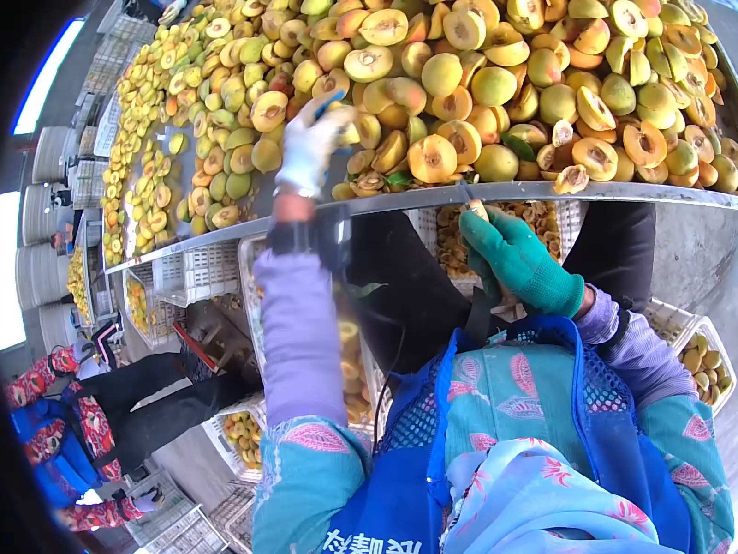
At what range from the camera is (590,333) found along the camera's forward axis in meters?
0.203

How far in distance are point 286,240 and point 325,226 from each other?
0.147 ft

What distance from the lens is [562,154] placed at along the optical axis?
0.856 ft

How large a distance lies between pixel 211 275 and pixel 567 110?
1108 millimetres

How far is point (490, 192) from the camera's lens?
28.8 cm

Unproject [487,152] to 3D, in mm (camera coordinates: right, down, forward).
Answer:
(136, -150, 294)

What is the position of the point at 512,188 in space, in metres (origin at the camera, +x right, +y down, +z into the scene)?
(0.157, -0.101, 0.278)

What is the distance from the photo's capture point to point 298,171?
0.286 meters

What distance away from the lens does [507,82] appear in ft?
0.794

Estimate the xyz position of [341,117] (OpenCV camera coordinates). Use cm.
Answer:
(-3.7, -17.5, 27.8)

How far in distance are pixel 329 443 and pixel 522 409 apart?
0.544ft

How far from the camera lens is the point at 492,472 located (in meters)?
0.115

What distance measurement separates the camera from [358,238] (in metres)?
0.400

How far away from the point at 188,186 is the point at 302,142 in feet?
1.702

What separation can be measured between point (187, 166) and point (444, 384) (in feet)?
2.591

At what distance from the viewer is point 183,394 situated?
90.5 cm

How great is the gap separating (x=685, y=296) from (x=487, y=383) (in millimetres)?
875

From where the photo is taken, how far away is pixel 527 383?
210mm
